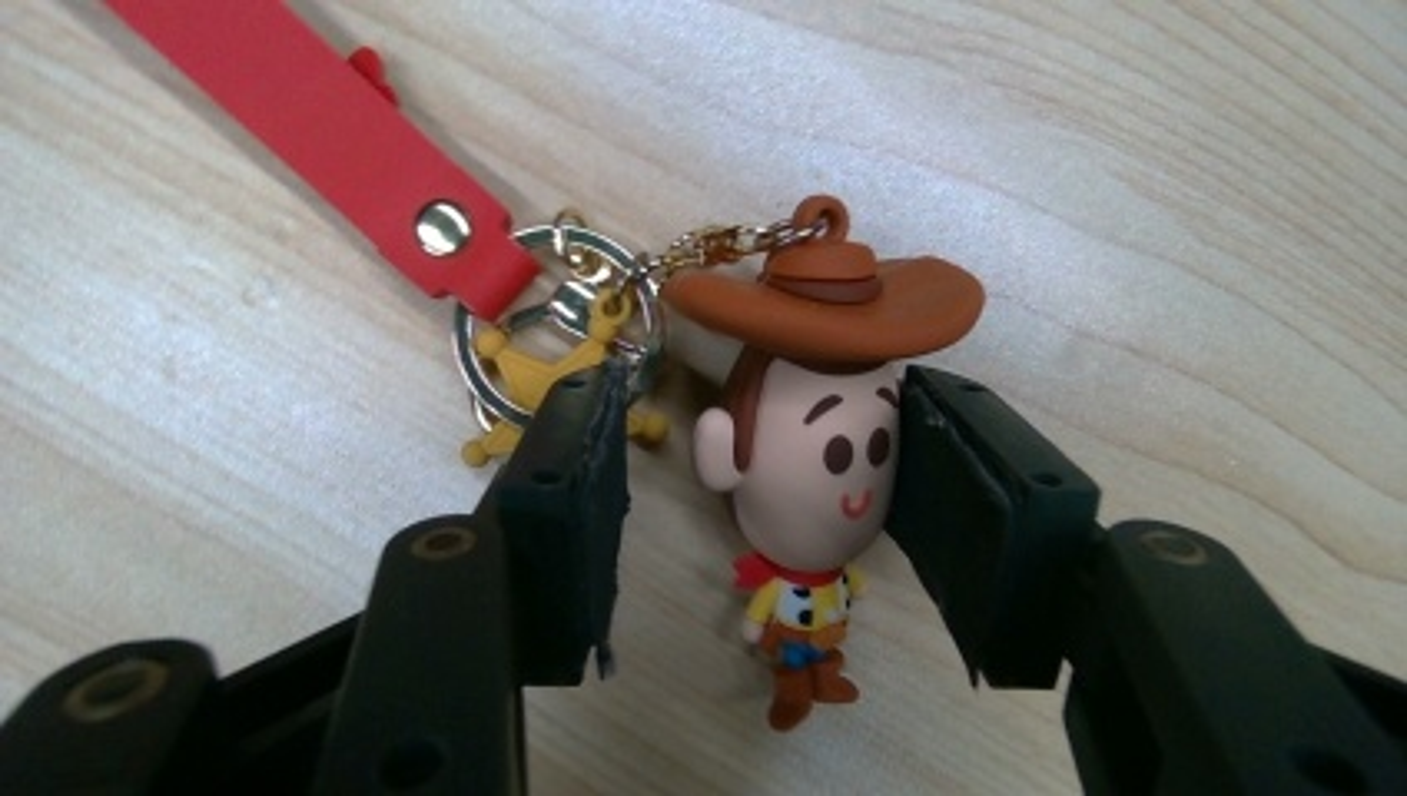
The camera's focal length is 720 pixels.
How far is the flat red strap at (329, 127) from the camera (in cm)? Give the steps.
Physical span ≈ 1.6 cm
Endpoints: (294, 167), (369, 84)
Apparent span = sqrt((369 - 294)^2 + (167 - 84)^2) = 112 px
Distance from the camera = focal length * physical span / apparent span = 720 * 1.6 / 112 = 10.3 cm
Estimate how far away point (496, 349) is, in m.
0.11
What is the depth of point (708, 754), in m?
0.12
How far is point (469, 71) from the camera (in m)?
0.11
